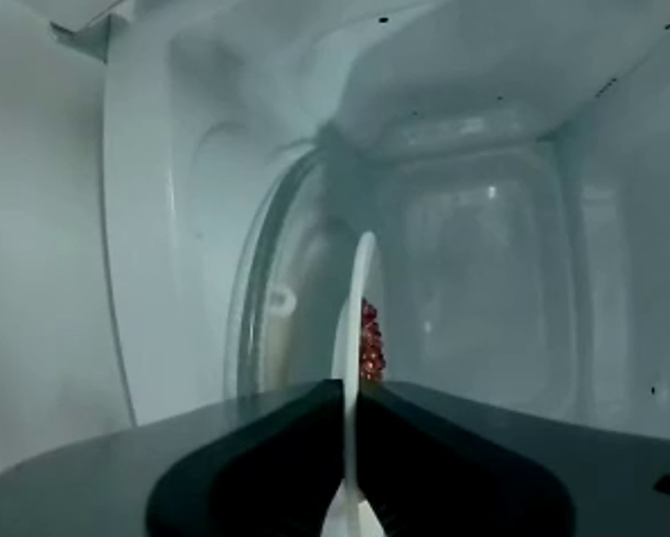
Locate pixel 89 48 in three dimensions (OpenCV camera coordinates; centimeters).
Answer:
(-7.8, -6.5, 7.8)

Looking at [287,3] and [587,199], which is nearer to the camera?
[287,3]

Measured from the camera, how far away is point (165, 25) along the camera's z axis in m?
0.073

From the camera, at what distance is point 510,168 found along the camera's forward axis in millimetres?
223

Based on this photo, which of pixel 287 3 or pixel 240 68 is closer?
pixel 287 3

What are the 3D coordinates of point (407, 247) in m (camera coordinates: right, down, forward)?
(0.055, -0.016, 0.255)

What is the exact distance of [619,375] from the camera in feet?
0.613

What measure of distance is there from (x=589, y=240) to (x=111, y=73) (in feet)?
0.896

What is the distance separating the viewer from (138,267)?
8.8cm

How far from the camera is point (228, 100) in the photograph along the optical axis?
0.098 meters

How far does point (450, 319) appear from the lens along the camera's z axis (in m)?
0.255

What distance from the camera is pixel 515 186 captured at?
0.225 meters

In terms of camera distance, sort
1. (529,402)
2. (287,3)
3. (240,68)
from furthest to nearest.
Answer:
(529,402)
(240,68)
(287,3)

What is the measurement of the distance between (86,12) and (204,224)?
0.069 m

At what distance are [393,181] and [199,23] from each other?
7.56 inches

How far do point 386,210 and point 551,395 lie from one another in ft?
0.640

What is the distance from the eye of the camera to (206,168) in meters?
0.093
